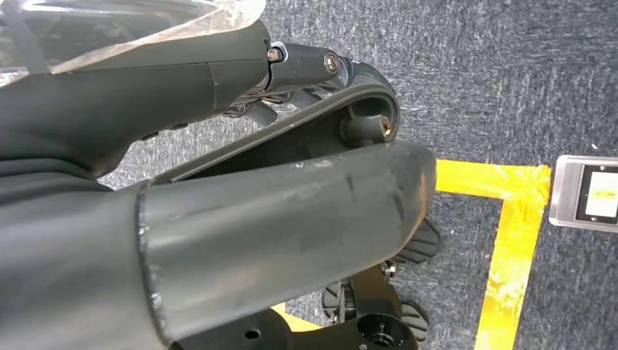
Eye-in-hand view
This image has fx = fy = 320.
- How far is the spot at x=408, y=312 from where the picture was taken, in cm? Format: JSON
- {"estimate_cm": 64.1}
